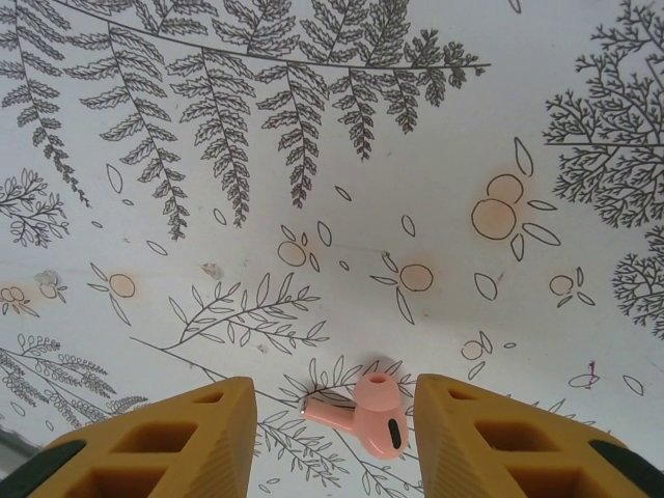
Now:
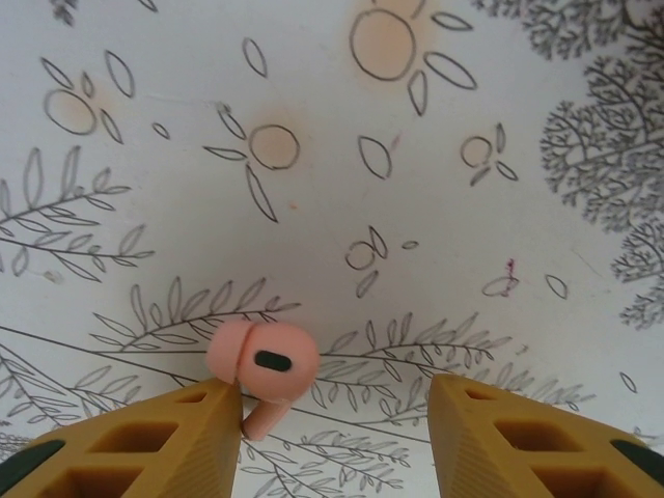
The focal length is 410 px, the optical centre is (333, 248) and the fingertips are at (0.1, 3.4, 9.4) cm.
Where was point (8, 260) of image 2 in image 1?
[238, 337]
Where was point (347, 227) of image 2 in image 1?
[463, 330]
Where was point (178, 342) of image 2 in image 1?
[336, 399]
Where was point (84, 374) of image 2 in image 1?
[270, 414]
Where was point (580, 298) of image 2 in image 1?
[656, 396]
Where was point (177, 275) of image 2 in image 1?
[342, 354]
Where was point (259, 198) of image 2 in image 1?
[403, 308]
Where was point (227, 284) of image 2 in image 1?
[375, 363]
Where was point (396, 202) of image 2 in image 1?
[500, 316]
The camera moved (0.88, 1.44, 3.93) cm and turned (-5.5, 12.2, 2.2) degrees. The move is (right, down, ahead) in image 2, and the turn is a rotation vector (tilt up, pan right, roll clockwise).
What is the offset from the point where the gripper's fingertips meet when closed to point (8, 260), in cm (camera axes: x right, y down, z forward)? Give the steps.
In image 1: (238, 337)
Lens distortion: small
With the camera's turn undone = (238, 337) rotated by (5.5, -12.2, -2.2) degrees = (145, 307)
Parallax in x = 145 − 8 = 137 px
Pixels from centre = 145 − 333 = -188 px
Depth = (focal length × move right − pixels from centre × move ahead) ÷ parallax = (410 × 0.88 − (-188) × 3.93) ÷ 137 = (360.8 − (-738.84)) ÷ 137 = 1099.64 ÷ 137 = 8.0 cm
Right of the camera = (x − centre x) × depth ÷ focal length = (8 − 333) × 8.0 ÷ 410 = -6.3 cm
Down from the camera = (y − centre y) × depth ÷ focal length = (260 − 248) × 8.0 ÷ 410 = 0.2 cm
Offset = (right, down, depth) − fingertips = (-6.3, 0.2, 8.0) − (0.1, 3.4, 9.4) = (-6.4, -3.2, -1.4) cm
Between the fingers? no
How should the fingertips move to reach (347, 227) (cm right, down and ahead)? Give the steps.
In image 1: (463, 330)
Lens distortion: small
With the camera's turn undone = (463, 330) rotated by (5.5, -12.2, -2.2) degrees = (373, 284)
Parallax in y = 284 − 227 = 57 px
Pixels from centre = 284 − 248 = 36 px
Depth = (focal length × move down − pixels from centre × move ahead) ÷ parallax = (410 × 1.44 − 36 × 3.93) ÷ 57 = (590.4 − 141.48) ÷ 57 = 448.92 ÷ 57 = 7.9 cm
Right of the camera = (x − centre x) × depth ÷ focal length = (347 − 333) × 7.9 ÷ 410 = 0.3 cm
Down from the camera = (y − centre y) × depth ÷ focal length = (227 − 248) × 7.9 ÷ 410 = -0.4 cm
Offset = (right, down, depth) − fingertips = (0.3, -0.4, 7.9) − (0.1, 3.4, 9.4) = (0.2, -3.8, -1.5) cm
Between the fingers? no
